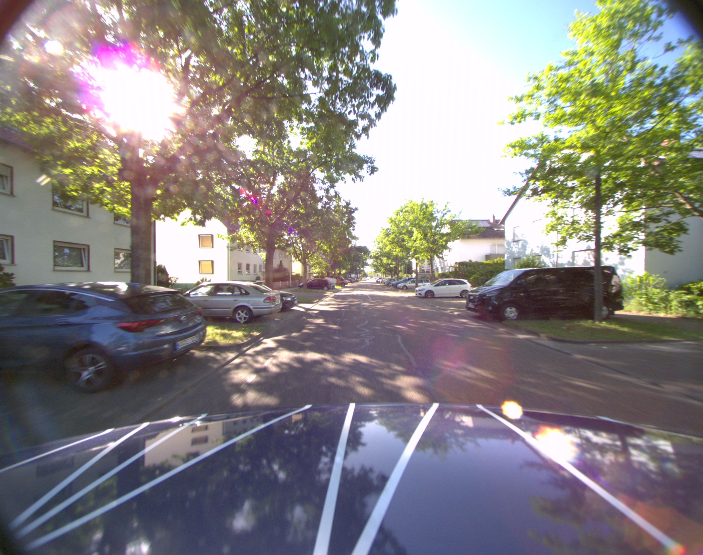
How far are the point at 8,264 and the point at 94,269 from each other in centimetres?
317

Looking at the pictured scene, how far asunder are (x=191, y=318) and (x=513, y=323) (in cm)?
962

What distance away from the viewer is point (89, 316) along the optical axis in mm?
3396

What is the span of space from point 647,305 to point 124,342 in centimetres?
1551

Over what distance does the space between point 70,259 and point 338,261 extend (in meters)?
36.2

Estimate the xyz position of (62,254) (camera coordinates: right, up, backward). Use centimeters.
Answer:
(-1416, 127, -1205)

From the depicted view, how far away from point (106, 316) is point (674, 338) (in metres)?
12.1

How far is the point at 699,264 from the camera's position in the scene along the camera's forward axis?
12.0 meters

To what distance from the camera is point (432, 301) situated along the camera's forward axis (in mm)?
17462

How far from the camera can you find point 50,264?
445 inches

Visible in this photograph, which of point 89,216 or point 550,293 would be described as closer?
point 550,293

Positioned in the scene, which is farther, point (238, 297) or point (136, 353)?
point (238, 297)

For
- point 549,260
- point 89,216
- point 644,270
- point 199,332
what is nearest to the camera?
point 199,332

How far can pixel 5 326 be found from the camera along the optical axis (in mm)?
3372

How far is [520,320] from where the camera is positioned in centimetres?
964

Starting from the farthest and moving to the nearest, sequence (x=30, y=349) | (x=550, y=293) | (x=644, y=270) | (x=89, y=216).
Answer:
(x=89, y=216), (x=644, y=270), (x=550, y=293), (x=30, y=349)

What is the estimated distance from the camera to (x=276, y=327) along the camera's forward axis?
871 cm

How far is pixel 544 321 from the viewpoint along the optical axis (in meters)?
9.61

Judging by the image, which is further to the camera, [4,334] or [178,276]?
[178,276]

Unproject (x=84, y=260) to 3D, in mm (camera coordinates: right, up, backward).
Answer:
(-14000, 1019, -12878)

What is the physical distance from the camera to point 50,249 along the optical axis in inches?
443

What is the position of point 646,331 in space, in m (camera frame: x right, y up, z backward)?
(8.18, -1.44, -6.89)

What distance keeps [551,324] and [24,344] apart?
465 inches
